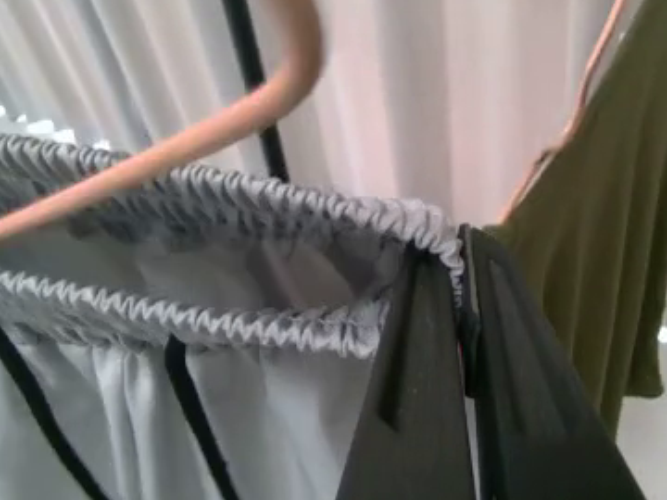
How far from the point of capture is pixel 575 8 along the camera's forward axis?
1.013 m

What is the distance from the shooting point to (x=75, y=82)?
83.42 inches

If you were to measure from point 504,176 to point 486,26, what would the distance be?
340 mm

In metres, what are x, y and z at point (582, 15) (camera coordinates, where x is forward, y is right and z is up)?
(1.007, 0.435, 0.410)

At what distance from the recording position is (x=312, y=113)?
1.604 metres

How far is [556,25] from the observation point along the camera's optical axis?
1.057 metres

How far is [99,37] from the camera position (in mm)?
1794

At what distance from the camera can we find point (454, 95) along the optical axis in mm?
1326

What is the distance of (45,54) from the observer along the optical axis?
2096mm

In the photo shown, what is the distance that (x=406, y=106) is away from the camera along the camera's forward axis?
1343 mm

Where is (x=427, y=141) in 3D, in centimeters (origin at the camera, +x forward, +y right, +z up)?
(140.7, 22.3, 25.6)

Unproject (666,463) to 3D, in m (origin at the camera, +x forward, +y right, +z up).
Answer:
(1.077, 0.640, -0.412)

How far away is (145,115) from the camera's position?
1.936 metres
